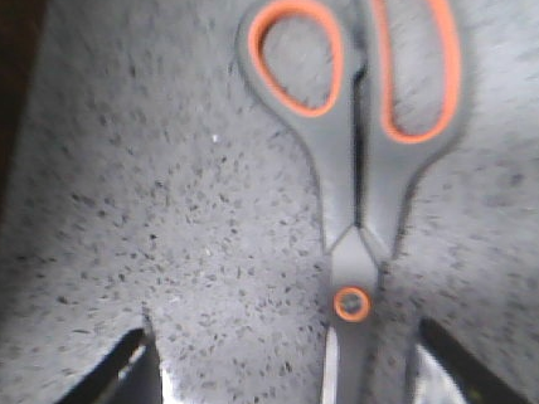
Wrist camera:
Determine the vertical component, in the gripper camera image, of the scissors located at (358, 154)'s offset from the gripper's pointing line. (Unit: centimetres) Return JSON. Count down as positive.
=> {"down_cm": -1.2}
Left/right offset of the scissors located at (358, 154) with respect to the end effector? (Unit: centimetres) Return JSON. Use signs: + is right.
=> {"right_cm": 2.7}
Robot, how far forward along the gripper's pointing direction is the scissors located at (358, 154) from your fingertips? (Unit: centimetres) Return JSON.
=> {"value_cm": 10.4}
